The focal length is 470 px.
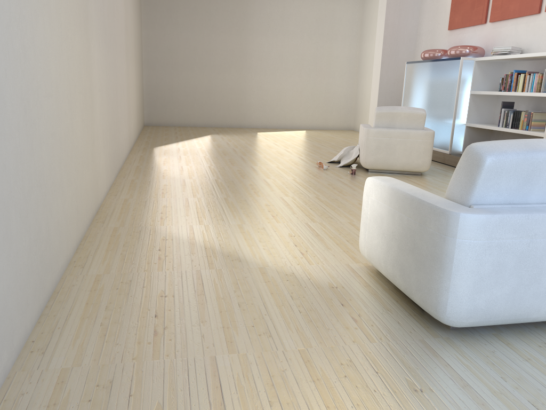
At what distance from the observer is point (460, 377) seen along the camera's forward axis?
1.78m

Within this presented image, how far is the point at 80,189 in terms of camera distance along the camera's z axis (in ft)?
10.2

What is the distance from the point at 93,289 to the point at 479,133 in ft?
20.9

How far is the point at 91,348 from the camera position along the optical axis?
187 centimetres

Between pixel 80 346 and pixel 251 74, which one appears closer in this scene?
pixel 80 346

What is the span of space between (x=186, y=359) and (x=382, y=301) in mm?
1064

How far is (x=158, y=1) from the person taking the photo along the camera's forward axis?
35.8ft

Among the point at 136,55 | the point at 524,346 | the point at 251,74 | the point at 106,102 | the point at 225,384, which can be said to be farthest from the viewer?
the point at 251,74

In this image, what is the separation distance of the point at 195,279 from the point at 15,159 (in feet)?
3.66

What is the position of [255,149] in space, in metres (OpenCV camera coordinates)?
(-0.29, -0.95, 8.03)

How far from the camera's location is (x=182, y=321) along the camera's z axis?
212 centimetres

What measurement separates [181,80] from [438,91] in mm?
6406

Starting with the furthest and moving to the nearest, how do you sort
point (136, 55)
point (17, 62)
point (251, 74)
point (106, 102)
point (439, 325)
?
1. point (251, 74)
2. point (136, 55)
3. point (106, 102)
4. point (439, 325)
5. point (17, 62)

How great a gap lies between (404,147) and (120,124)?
11.6ft

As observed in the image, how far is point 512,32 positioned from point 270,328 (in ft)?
21.2

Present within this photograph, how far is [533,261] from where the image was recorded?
2004mm

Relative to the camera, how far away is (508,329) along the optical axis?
7.09ft

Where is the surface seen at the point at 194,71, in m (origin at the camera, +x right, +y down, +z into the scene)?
(-1.90, -3.23, 11.44)

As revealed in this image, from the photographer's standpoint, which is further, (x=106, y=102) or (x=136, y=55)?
(x=136, y=55)

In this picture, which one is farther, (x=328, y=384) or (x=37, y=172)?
(x=37, y=172)

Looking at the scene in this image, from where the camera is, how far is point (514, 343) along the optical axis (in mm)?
2047

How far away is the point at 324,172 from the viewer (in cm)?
608

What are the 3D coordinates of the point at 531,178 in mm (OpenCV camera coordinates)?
(1102, -115, 2012)
